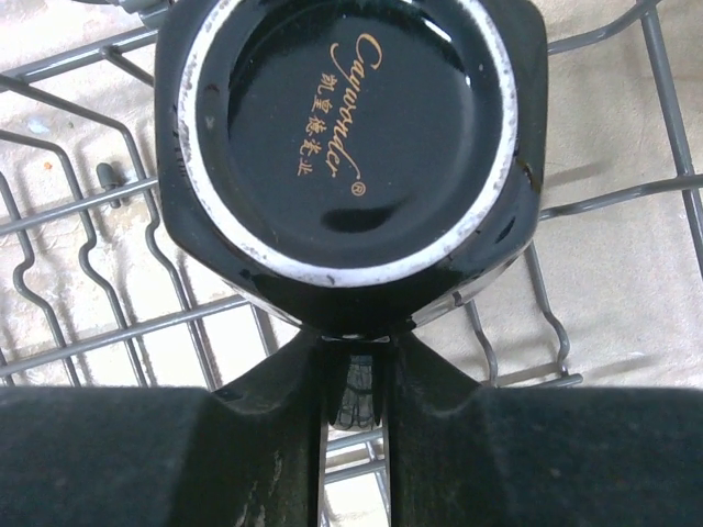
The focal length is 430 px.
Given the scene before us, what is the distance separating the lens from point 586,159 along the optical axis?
17.2 cm

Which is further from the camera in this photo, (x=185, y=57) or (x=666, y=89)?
(x=666, y=89)

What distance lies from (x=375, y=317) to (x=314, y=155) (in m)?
0.03

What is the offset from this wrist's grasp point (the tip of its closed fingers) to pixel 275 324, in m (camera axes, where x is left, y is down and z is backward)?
(0.035, 0.008, -0.035)

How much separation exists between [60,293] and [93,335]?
23mm

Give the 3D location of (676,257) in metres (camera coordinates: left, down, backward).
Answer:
(-0.131, -0.005, -0.176)

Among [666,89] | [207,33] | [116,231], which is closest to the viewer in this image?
[207,33]

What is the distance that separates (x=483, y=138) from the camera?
0.08m

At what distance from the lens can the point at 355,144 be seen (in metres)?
0.09

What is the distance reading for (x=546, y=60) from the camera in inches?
3.28

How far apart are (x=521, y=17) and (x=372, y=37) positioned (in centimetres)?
2.9

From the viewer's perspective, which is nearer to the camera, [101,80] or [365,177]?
[365,177]

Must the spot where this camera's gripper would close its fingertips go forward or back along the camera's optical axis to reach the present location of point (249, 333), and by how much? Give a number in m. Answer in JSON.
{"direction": "forward", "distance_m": 0.036}

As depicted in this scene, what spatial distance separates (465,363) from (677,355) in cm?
9.0

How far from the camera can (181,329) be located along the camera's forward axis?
18.7cm

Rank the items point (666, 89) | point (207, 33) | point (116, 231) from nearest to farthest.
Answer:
1. point (207, 33)
2. point (666, 89)
3. point (116, 231)

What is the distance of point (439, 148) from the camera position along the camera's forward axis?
84 millimetres

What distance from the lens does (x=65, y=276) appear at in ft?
0.61

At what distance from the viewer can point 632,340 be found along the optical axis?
0.588 ft

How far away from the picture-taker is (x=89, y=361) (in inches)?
7.43

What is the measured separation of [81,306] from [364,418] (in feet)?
0.48

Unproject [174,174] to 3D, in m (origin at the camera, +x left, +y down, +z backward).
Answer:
(0.036, -0.019, -0.083)

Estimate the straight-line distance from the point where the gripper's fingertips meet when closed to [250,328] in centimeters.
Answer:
5.8

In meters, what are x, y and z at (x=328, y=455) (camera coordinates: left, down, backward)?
(0.013, 0.082, -0.189)

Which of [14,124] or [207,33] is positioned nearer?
[207,33]

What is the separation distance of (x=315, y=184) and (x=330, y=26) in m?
0.03

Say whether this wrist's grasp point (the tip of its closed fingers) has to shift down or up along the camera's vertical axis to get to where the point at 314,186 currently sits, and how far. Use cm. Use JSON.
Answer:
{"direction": "up", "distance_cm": 3.2}
